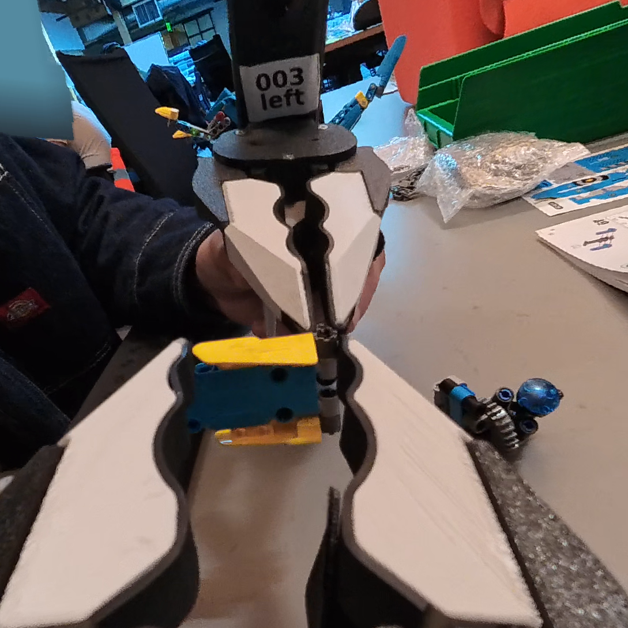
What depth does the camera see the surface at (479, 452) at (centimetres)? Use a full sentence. Seen from the camera, the surface at (479, 452) lies at a depth of 9.0 centimetres.
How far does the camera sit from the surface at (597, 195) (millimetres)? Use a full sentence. The surface at (597, 195) has a depth from the camera of 455 millimetres.
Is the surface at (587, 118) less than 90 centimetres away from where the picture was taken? yes
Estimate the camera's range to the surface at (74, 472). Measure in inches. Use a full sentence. The z-distance from the camera to the surface at (74, 472) is 3.0 inches.
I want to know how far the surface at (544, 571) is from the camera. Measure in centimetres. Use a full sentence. The surface at (544, 571) sits 6.6 centimetres from the camera.
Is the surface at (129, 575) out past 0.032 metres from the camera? yes
